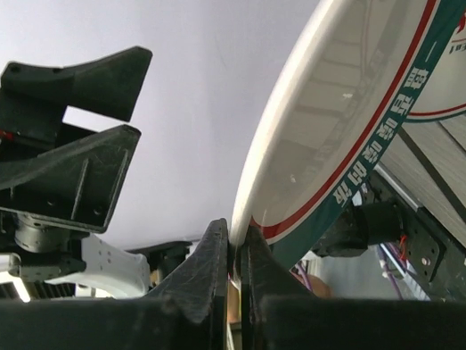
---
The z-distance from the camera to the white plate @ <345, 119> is 6.1 inches.
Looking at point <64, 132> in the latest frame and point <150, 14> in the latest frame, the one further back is point <150, 14> in the latest frame.
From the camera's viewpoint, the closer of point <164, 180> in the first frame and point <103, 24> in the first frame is point <103, 24> in the first frame.
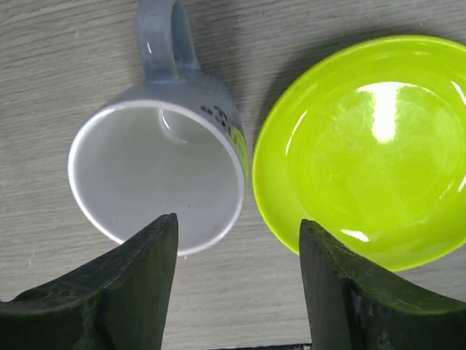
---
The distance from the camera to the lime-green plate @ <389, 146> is 8.8 inches.
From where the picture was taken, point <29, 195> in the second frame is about 10.5 inches away.
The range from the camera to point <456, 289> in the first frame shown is 18.2 inches.
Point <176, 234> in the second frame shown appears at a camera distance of 5.9 inches.
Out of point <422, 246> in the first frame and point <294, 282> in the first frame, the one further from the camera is point <422, 246> in the first frame.
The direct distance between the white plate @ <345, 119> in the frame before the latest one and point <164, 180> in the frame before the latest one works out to 27.9 inches.
